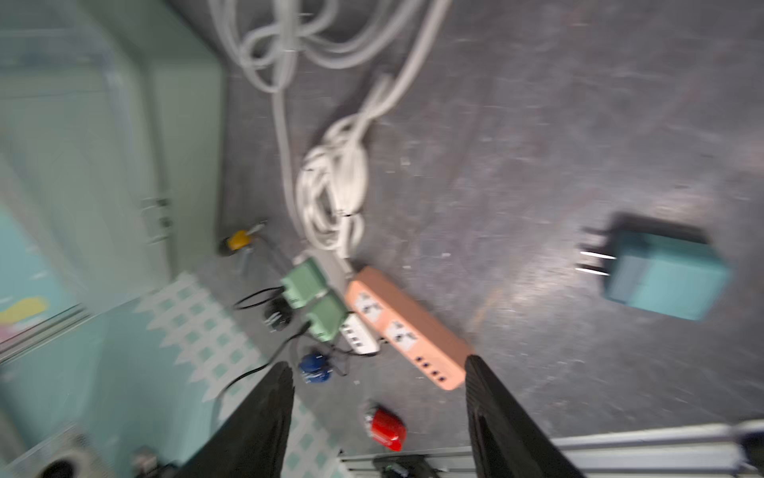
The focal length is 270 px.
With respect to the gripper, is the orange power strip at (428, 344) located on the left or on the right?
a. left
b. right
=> b.
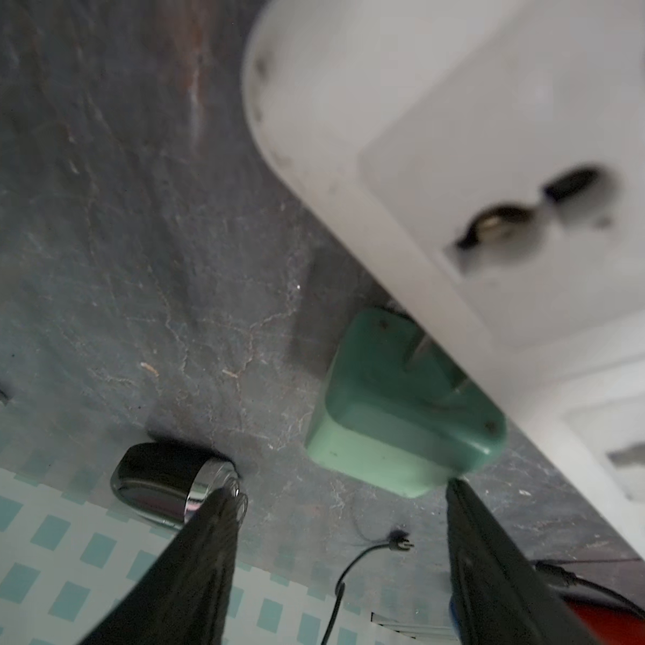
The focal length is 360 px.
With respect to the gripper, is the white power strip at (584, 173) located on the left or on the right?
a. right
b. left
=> a.
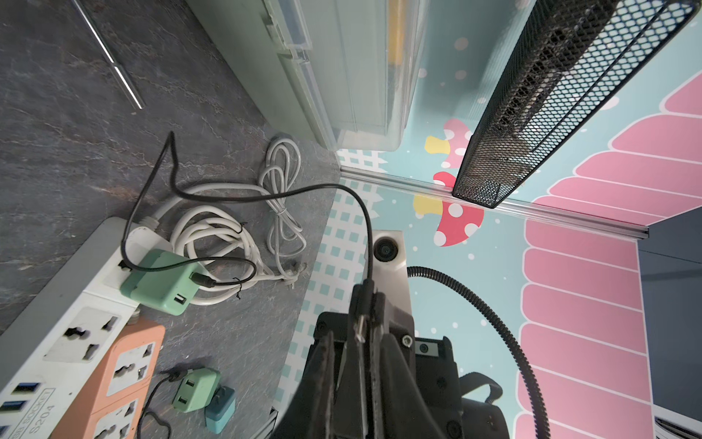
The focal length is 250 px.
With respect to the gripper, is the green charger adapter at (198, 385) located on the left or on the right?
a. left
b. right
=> a.
